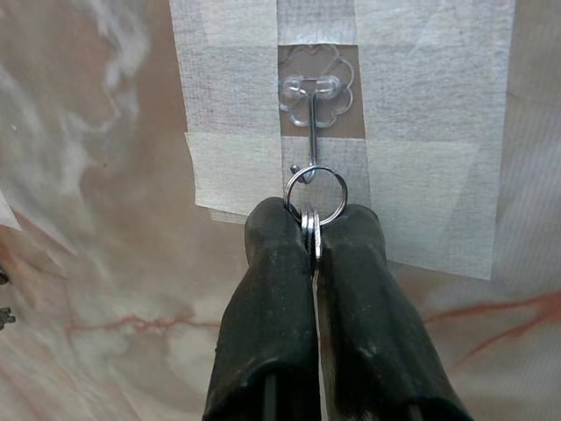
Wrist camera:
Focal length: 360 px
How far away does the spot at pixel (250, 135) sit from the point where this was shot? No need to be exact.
Roughly 12 cm.
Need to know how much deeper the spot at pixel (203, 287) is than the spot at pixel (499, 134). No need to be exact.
Roughly 7 cm.
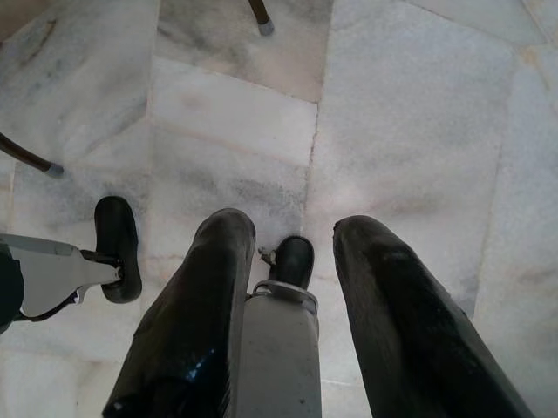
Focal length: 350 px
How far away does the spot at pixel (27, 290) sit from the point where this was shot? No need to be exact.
Roughly 37 cm.
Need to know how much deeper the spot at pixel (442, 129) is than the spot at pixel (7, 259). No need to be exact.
Roughly 28 cm.
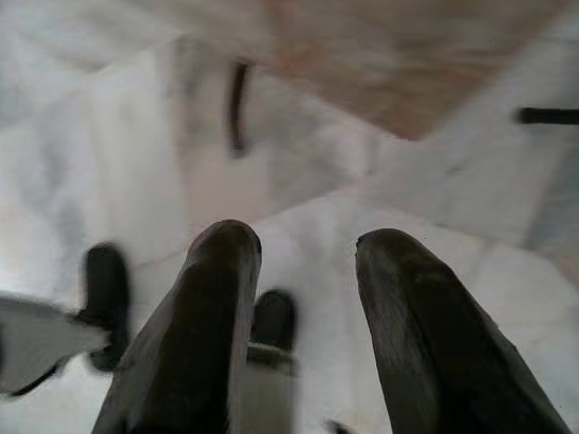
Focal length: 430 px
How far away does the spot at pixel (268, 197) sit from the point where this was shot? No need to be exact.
Roughly 64 cm.
